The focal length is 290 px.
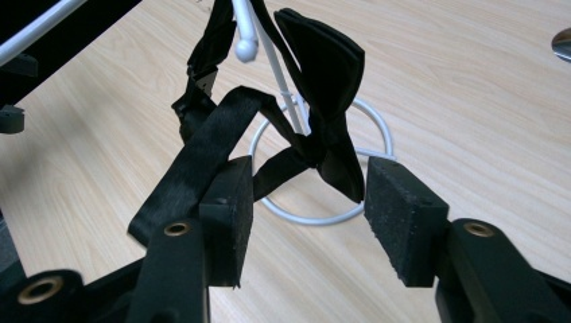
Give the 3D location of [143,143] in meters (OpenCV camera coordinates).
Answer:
(-0.166, -0.021, 0.342)

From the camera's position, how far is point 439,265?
0.235ft

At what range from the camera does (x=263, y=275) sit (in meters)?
0.241

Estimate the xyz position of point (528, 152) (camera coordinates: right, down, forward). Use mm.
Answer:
(194, -7, 231)

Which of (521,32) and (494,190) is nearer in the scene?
(494,190)

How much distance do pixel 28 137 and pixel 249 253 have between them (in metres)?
0.374

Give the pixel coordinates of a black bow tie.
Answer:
(323, 74)

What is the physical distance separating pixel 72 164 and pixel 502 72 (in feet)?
1.573

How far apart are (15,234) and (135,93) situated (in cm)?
21.2

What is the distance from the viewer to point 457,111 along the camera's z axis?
0.856ft

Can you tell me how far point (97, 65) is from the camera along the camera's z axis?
1.434 ft

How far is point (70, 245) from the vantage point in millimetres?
304

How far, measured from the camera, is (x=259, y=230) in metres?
0.259

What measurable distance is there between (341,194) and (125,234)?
21.7 centimetres

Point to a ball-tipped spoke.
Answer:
[245,46]

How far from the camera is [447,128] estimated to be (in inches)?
10.09

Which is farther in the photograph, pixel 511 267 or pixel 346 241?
pixel 346 241

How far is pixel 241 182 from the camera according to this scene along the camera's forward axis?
8.2 cm

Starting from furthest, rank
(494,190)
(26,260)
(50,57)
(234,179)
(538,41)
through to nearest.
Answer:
(50,57)
(26,260)
(538,41)
(494,190)
(234,179)
